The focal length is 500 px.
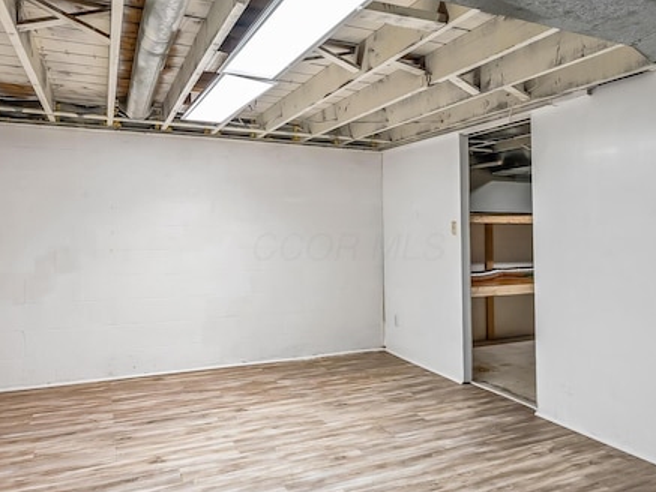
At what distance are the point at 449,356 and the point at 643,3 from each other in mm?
3677

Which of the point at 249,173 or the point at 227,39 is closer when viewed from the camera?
the point at 227,39

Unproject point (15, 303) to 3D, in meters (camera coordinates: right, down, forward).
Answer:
(-2.71, 0.50, 4.50)

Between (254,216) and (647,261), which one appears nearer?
(647,261)

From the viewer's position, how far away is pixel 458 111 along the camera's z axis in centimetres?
424

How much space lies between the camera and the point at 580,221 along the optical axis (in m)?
3.37

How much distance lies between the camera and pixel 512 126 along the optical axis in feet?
13.7

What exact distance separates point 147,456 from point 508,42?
3152 mm

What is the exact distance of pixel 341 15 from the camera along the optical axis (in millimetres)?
2119

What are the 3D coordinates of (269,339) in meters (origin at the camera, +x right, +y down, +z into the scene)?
(-0.61, 0.99, 5.35)

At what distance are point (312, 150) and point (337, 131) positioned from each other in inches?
17.6

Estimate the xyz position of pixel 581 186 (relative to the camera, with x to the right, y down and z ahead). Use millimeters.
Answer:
(1731, -404, 3354)

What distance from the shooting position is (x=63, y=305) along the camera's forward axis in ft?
15.2

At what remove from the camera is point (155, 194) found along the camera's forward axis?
4924mm

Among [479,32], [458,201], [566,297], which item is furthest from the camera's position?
[458,201]

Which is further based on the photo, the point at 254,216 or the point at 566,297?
the point at 254,216

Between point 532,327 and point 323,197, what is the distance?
342 centimetres

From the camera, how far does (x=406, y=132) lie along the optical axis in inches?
200

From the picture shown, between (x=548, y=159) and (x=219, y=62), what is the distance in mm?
2399

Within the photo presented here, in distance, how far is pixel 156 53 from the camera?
8.47 ft

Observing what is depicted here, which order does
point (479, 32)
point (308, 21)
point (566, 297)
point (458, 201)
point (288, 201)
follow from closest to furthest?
point (308, 21), point (479, 32), point (566, 297), point (458, 201), point (288, 201)

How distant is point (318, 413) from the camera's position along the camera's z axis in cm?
382

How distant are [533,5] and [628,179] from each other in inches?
78.0
